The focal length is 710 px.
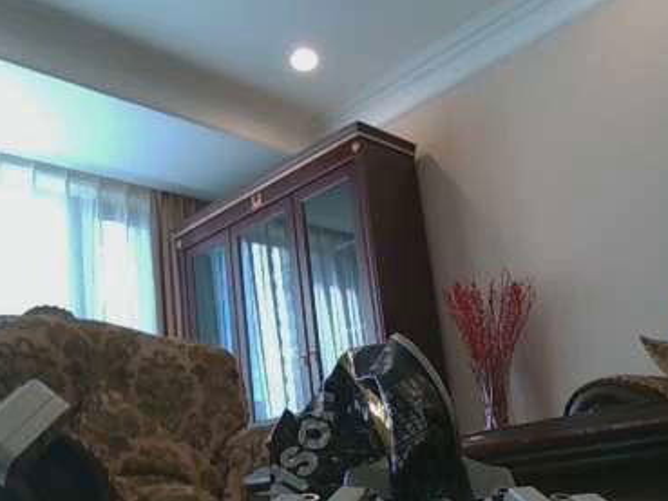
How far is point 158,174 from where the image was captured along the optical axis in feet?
13.73

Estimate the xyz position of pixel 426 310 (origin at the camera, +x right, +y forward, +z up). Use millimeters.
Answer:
(430, 3271, -280)

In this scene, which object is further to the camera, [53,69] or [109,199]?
[109,199]

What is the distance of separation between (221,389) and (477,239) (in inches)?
63.44

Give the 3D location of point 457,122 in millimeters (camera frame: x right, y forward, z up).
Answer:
(595, 3452, 612)

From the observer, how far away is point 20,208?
3836 millimetres

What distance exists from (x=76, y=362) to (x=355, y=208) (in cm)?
171.8

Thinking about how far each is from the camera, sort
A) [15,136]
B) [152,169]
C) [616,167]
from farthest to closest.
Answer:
[152,169] > [15,136] > [616,167]

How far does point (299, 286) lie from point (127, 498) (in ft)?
6.45

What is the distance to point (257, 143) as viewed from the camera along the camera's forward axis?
12.810ft

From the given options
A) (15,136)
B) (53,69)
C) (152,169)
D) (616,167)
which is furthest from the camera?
(152,169)

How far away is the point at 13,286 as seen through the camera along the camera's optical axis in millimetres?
3681

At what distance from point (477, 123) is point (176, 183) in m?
1.87

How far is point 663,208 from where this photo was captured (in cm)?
263.2

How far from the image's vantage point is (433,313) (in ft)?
10.81

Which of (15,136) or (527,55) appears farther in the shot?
(15,136)

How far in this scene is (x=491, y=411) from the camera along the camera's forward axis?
2805 mm

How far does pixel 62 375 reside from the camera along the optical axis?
1.75 meters

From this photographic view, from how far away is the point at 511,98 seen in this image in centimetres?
323.8

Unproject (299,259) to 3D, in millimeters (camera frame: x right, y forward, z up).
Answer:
(-161, 3471, -50)

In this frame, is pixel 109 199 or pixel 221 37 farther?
pixel 109 199

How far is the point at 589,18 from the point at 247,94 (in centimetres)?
174.4

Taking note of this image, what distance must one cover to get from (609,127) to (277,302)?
1.75 m
